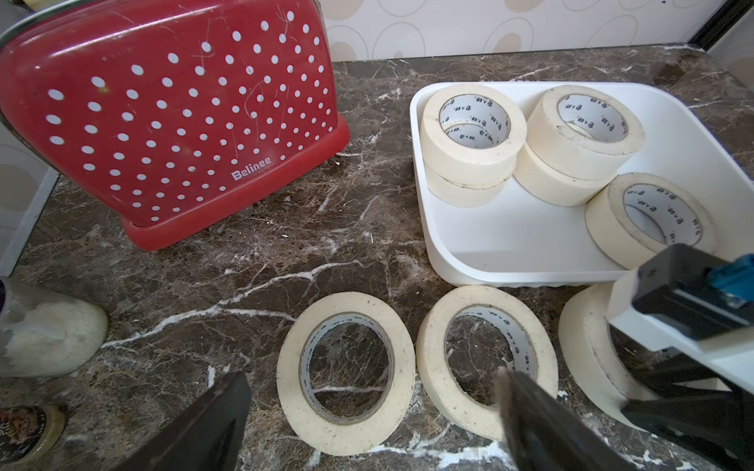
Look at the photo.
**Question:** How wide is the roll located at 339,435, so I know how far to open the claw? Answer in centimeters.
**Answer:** 11.3

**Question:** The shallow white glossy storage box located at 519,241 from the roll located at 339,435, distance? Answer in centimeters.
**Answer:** 27.1

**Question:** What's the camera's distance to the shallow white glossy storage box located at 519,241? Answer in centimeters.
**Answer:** 31.9

